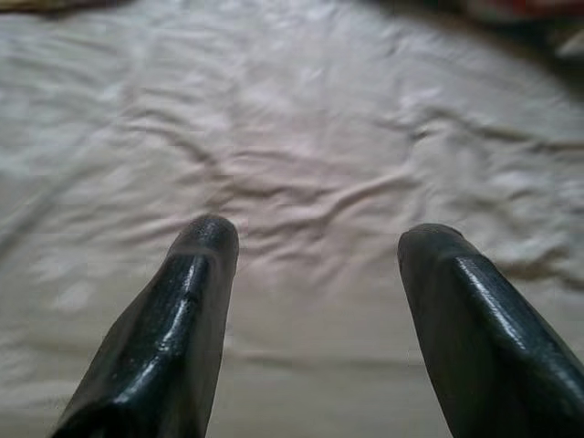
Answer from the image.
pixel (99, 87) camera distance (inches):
18.7
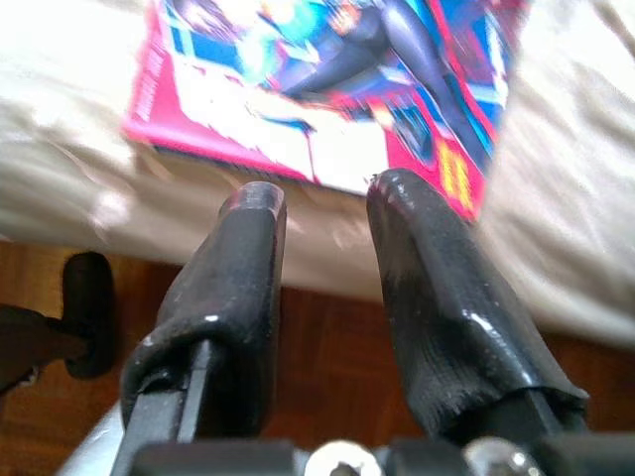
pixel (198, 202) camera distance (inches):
9.5
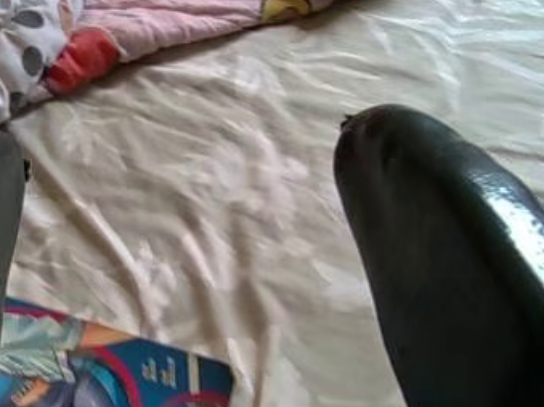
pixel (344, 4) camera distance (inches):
25.7
